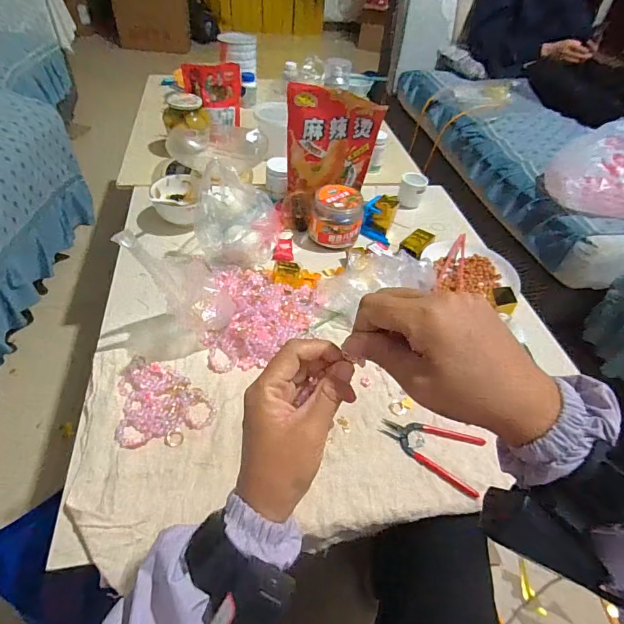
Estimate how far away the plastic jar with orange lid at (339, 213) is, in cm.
85.0
